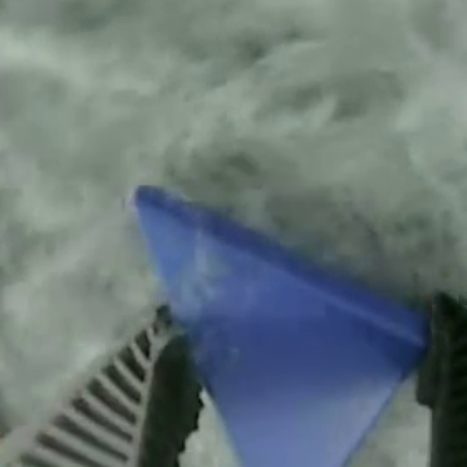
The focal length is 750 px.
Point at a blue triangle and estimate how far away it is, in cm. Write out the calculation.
Position in the image: (286, 341)
Edges: (199, 371), (378, 293)
Apparent size = sqrt((378 - 199)^2 + (371 - 293)^2) = 195 px
Real size ≈ 3.0 cm
Distance from the camera = focal length * real size / apparent size = 750 * 3.0 / 195 = 11.5 cm
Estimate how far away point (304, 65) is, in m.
0.110
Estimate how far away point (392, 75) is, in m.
0.111
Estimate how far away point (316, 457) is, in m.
0.123
